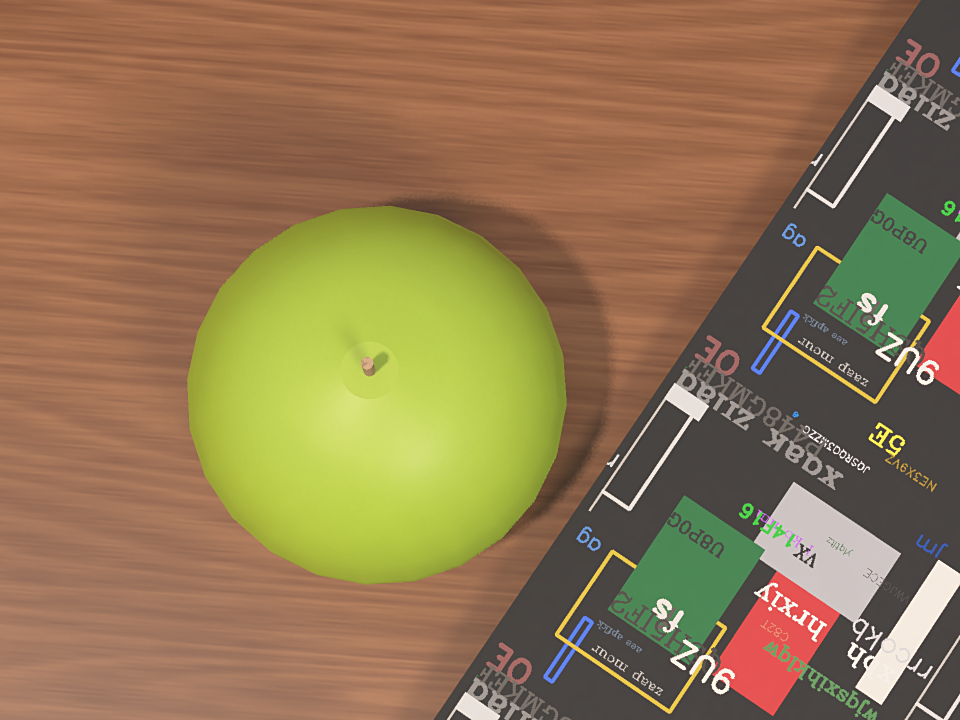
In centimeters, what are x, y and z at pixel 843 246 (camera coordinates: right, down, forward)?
(8.4, -2.6, 56.4)

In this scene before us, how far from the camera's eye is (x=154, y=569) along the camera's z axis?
1.851ft

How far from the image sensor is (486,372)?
0.500 meters

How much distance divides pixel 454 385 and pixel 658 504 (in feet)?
0.263

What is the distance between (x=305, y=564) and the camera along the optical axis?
519 mm

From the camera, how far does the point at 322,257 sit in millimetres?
505

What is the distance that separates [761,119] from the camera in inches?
22.81

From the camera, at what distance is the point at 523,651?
55.1 cm

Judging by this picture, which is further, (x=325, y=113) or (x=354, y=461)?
(x=325, y=113)

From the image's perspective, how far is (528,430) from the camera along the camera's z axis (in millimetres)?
507

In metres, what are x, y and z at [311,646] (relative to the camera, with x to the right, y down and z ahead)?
(-0.039, 0.066, 0.562)

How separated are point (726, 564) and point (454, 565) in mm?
69

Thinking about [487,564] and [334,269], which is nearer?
[334,269]

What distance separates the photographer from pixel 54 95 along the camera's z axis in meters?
0.581

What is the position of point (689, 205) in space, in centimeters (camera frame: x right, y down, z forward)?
(5.0, -3.7, 57.6)

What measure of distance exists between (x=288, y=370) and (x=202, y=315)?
82mm

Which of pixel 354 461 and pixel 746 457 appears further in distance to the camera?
pixel 746 457

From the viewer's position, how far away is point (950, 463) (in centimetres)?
55.7

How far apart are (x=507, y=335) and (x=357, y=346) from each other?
32 millimetres

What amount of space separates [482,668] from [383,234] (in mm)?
106

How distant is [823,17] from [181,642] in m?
0.212
